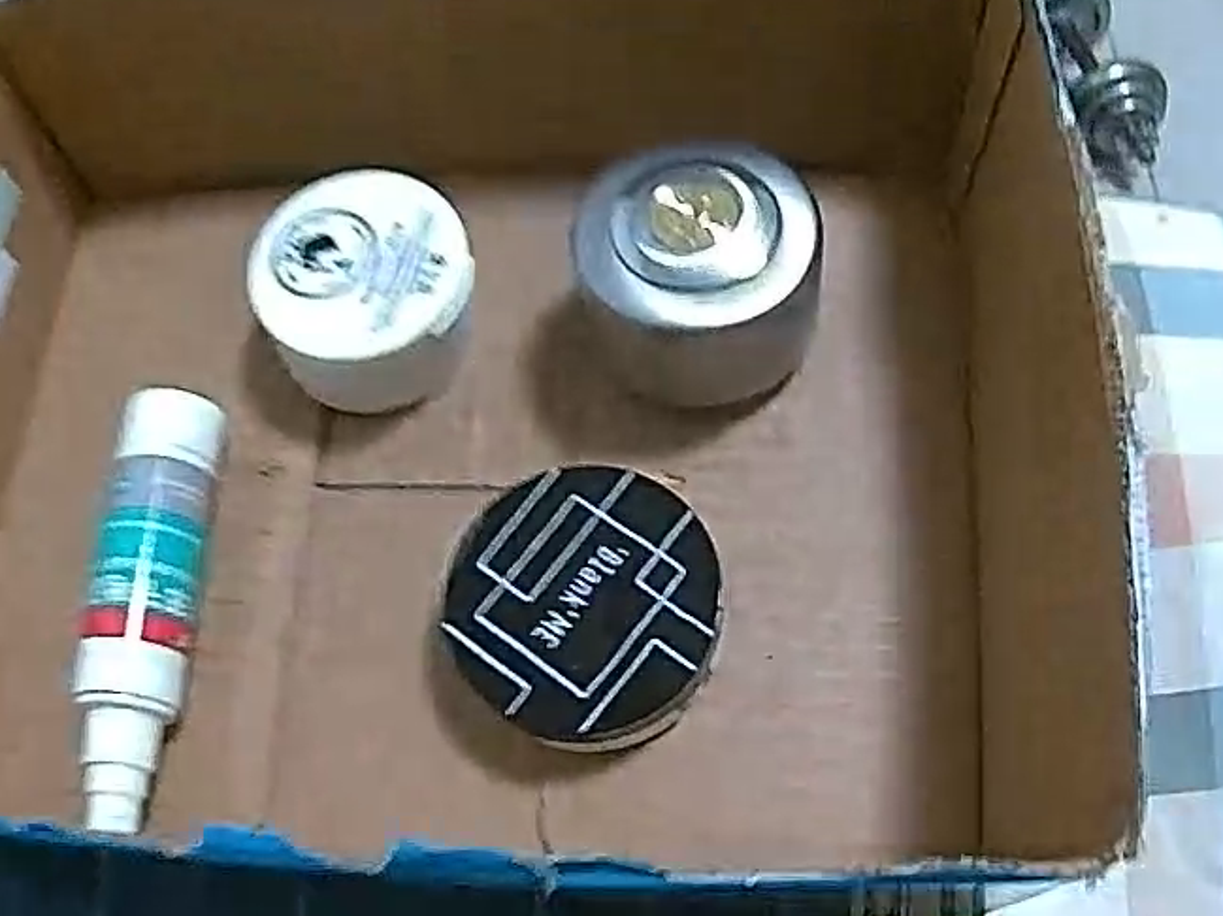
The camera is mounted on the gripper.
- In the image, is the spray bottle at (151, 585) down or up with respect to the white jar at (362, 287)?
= down
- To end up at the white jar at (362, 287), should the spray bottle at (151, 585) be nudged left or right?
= right
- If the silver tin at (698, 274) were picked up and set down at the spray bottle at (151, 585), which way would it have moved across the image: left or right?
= left
